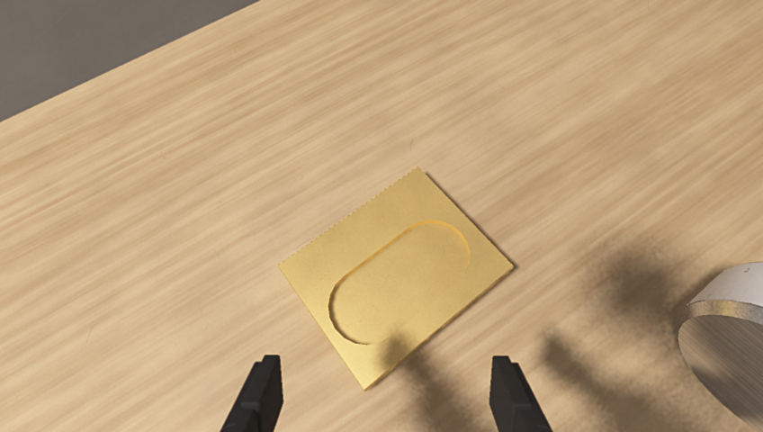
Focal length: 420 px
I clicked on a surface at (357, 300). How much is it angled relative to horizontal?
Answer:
0 deg
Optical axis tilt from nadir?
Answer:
24 deg
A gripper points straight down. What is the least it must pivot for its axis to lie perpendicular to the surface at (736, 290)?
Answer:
69 deg
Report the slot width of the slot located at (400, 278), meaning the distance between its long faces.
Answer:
4 centimetres
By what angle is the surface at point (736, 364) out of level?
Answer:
90 deg
